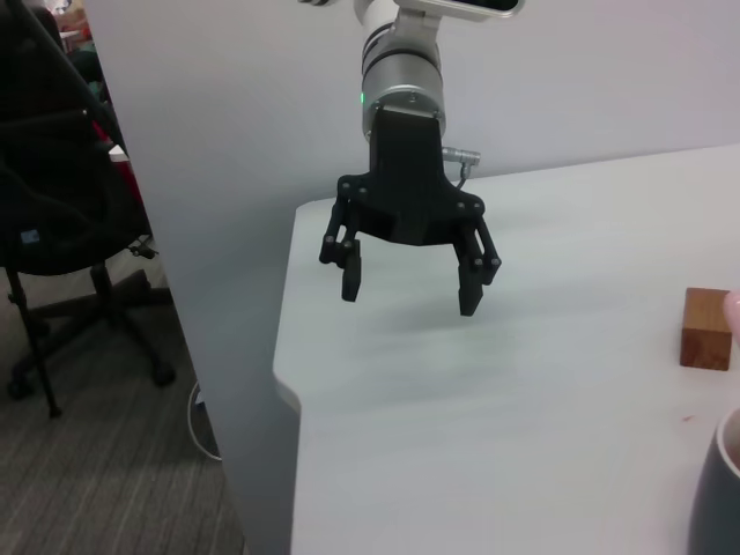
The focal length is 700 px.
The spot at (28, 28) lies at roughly one hundred seven centimetres from the camera.
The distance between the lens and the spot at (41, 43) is one hundred eight centimetres.
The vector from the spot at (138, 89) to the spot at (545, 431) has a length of sixty-five centimetres.
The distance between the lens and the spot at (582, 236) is sixty-seven centimetres.
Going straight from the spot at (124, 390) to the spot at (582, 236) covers one hundred fifty-five centimetres.
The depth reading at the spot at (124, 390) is one hundred ninety centimetres.
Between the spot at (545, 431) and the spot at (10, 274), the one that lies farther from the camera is the spot at (10, 274).
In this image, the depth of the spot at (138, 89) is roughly eighty-four centimetres.
